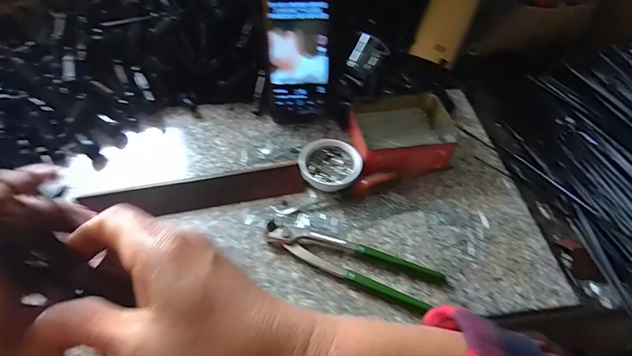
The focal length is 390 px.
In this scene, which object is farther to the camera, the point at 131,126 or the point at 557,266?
the point at 131,126

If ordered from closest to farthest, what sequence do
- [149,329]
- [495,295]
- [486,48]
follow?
[149,329], [495,295], [486,48]

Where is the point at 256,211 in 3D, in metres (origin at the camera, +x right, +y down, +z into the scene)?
(-0.072, 0.041, 0.471)

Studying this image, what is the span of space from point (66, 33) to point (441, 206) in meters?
0.59

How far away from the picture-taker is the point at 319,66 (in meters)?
0.52

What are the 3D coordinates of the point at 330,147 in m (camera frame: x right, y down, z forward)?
(0.018, -0.039, 0.504)

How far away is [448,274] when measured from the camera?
423mm

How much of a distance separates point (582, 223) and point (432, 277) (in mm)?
198

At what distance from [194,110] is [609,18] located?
69.6 centimetres

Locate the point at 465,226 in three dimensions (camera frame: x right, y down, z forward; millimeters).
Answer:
(178, 57, 463)

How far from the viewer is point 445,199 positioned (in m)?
0.49

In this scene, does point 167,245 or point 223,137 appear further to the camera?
point 223,137

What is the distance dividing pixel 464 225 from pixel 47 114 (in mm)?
555

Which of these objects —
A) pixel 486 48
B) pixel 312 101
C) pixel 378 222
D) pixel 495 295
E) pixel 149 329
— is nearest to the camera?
pixel 149 329

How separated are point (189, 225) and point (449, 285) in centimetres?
29.7

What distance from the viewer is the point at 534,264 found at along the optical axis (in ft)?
1.43

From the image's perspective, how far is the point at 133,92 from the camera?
0.56m

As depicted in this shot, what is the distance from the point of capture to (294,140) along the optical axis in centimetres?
54.7

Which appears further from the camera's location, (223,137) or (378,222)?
(223,137)

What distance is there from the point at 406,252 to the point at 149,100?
1.325ft

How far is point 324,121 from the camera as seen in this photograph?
56.8 centimetres

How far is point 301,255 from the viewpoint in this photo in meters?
0.43

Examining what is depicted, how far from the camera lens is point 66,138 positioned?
0.52 meters
